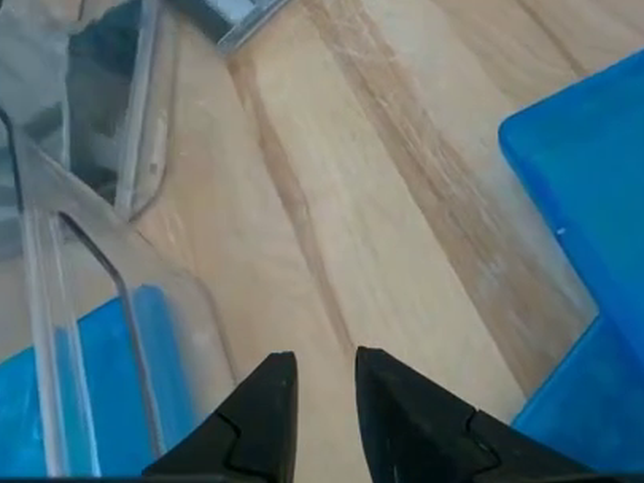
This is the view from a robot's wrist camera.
Prompt: State the lateral offset of the blue lid @ x=641, y=154 with respect to the gripper tips. Answer in m. Positive means left.
Response: -0.097

Prompt: After going 0.025 m forward, am I still short of the blue lid @ x=641, y=154?
Response: yep

